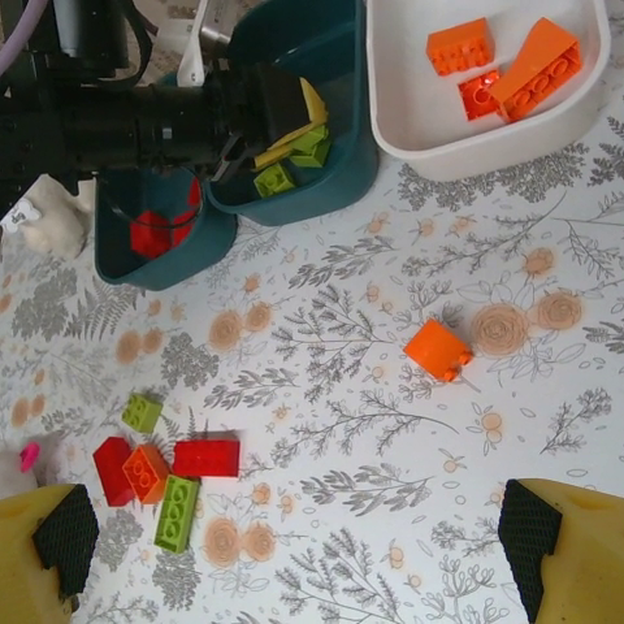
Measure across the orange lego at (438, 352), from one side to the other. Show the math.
Real size ≈ 3.0 cm
Opposite edges: (425, 368), (453, 335)
Size in pixels = √((453 - 425)² + (368 - 335)²) = 43 px
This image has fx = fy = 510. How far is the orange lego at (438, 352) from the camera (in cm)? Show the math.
Distance from the camera = focal length · real size / size in pixels = 510 · 3.0 / 43 = 35.6 cm
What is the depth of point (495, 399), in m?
0.351
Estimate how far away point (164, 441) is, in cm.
51.3
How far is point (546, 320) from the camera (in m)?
0.347
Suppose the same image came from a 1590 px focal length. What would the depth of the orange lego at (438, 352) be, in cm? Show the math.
Distance from the camera = focal length · real size / size in pixels = 1590 · 3.0 / 43 = 110.9 cm
